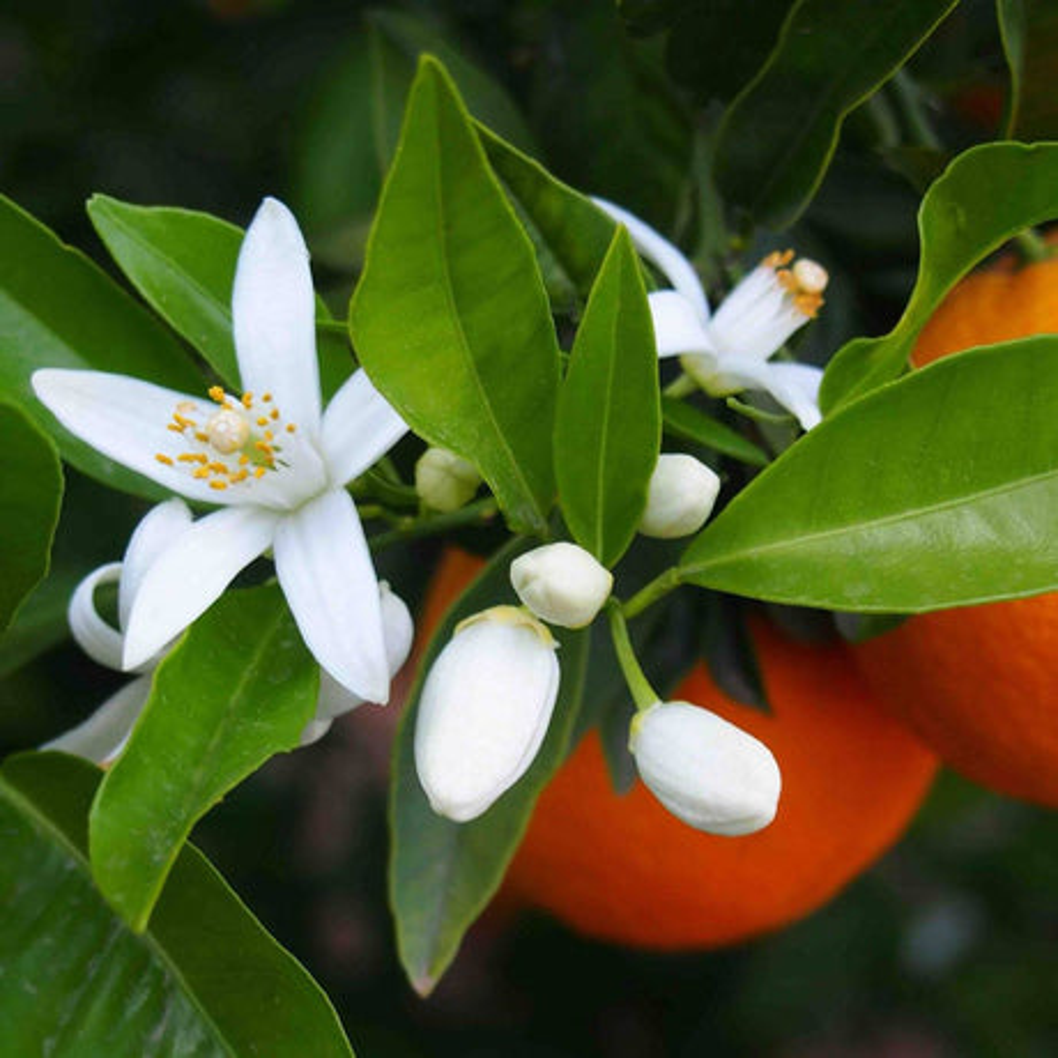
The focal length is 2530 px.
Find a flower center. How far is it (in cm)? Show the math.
Pixel: (228, 438)
Opposite edges: (155, 456), (295, 431)
Apparent size = sqrt((295 - 155)^2 + (456 - 431)^2) = 142 px
True size: about 1.5 cm
Distance from the camera = focal length * true size / apparent size = 2530 * 1.5 / 142 = 26.7 cm
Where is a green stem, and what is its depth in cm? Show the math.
Pixel: (435, 525)
Opposite edges: (371, 543), (495, 507)
Apparent size = sqrt((495 - 371)^2 + (543 - 507)^2) = 129 px
True size: about 1.4 cm
Distance from the camera = focal length * true size / apparent size = 2530 * 1.4 / 129 = 27.5 cm
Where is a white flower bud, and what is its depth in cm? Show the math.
Pixel: (484, 711)
Opposite edges: (447, 815), (520, 610)
Apparent size = sqrt((520 - 447)^2 + (815 - 610)^2) = 218 px
True size: about 2.1 cm
Distance from the camera = focal length * true size / apparent size = 2530 * 2.1 / 218 = 24.4 cm
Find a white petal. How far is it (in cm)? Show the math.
Pixel: (277, 316)
Opposite edges: (265, 198), (288, 422)
Apparent size = sqrt((288 - 265)^2 + (422 - 198)^2) = 225 px
True size: about 2.3 cm
Distance from the camera = focal length * true size / apparent size = 2530 * 2.3 / 225 = 25.9 cm
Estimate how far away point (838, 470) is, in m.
0.253
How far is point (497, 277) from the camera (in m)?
0.244
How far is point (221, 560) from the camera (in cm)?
25.9
